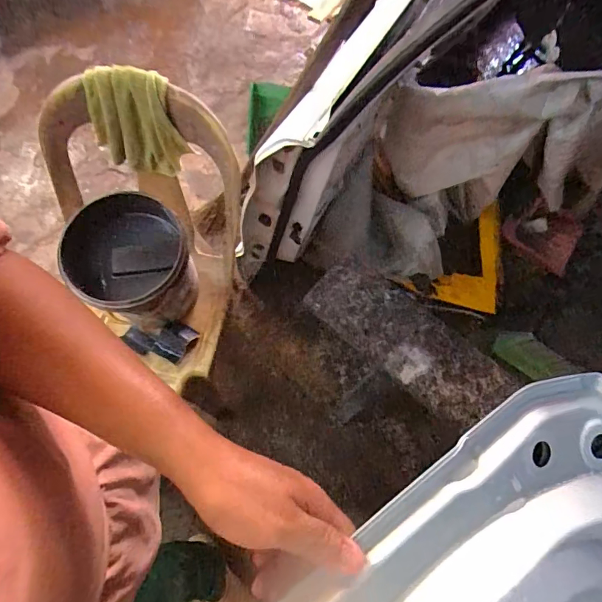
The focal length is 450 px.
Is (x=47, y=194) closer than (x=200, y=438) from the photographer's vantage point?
No

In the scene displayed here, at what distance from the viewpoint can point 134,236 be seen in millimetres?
904

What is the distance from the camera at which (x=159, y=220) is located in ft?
2.928

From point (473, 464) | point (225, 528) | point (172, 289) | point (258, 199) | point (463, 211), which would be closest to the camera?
point (225, 528)

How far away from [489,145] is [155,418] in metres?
1.248

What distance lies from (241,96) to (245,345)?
3.243ft

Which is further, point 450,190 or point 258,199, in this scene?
point 450,190

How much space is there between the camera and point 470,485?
1.054 ft

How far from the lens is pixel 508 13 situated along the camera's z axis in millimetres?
1689

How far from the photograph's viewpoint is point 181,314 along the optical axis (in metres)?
0.993

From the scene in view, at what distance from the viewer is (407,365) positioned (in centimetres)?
101.0

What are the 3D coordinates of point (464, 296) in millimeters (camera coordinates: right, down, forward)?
(508, -14, 1398)

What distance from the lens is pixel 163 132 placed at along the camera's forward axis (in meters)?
0.816

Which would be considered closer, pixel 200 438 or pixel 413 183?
pixel 200 438

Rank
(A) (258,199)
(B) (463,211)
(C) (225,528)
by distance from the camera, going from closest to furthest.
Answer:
(C) (225,528), (A) (258,199), (B) (463,211)

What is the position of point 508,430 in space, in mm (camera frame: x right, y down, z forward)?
(157, 98, 340)

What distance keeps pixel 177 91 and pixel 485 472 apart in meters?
0.722

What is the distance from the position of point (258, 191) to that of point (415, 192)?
2.082 ft

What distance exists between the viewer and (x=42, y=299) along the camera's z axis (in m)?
0.335

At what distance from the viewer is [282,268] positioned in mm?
1451

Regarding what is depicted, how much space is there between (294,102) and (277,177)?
0.179 m

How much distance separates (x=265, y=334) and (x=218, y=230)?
14.28 inches

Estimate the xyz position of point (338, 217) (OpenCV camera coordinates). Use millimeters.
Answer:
(127, -282, 1528)
